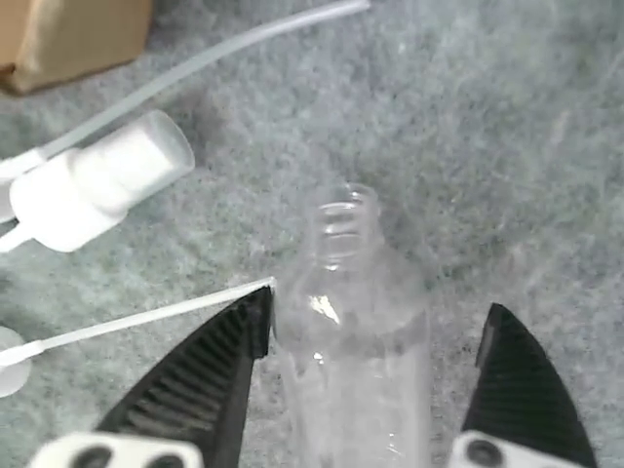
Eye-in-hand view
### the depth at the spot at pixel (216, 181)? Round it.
Approximately 5 inches.

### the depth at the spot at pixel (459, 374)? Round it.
Approximately 6 inches.

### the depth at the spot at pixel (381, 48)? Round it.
Approximately 5 inches.

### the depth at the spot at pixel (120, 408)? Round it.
Approximately 3 inches.

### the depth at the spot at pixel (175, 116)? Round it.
Approximately 5 inches.

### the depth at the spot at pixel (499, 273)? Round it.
Approximately 6 inches.

